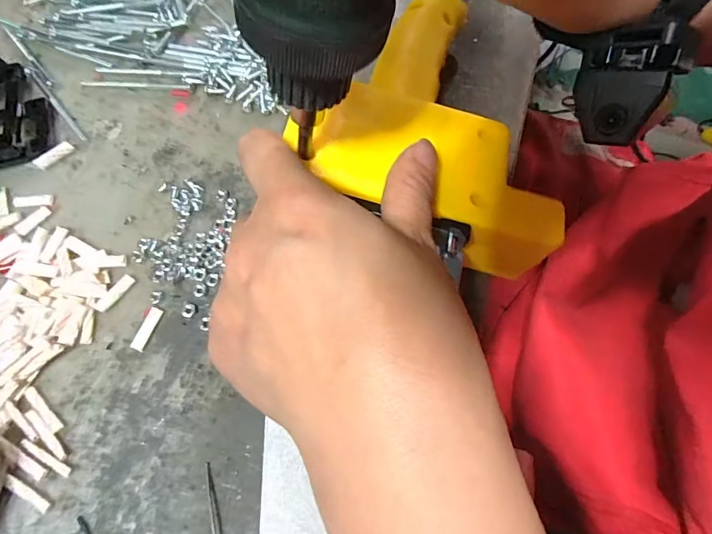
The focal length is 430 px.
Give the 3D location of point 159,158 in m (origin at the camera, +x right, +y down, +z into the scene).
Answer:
(-0.115, -0.064, 0.254)

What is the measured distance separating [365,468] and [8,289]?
0.221m

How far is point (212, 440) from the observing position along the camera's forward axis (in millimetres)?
199

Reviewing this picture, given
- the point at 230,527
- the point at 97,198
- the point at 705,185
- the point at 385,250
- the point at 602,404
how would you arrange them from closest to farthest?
1. the point at 385,250
2. the point at 230,527
3. the point at 97,198
4. the point at 602,404
5. the point at 705,185

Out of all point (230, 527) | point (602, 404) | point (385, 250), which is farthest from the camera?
point (602, 404)

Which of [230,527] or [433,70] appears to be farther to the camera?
[433,70]

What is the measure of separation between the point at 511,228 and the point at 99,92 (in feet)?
0.852

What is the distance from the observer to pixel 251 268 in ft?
0.440

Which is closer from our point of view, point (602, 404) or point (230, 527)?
point (230, 527)

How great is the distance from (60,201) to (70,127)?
50 mm

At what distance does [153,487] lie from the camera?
0.193m

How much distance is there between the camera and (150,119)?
263 millimetres

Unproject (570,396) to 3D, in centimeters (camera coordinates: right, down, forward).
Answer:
(14.2, 8.6, 28.7)

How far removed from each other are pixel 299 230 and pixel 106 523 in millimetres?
165

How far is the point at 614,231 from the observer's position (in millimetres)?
312

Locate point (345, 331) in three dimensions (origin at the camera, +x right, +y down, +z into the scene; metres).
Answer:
(-0.003, 0.017, 0.114)

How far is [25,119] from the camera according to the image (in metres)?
0.261

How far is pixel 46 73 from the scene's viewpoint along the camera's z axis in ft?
0.912

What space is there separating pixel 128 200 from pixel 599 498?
0.334 metres

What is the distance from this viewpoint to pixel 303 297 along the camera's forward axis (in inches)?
4.83

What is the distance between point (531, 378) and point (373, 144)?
217 millimetres

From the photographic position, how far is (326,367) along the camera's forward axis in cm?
11.4

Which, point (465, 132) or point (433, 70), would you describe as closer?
point (465, 132)
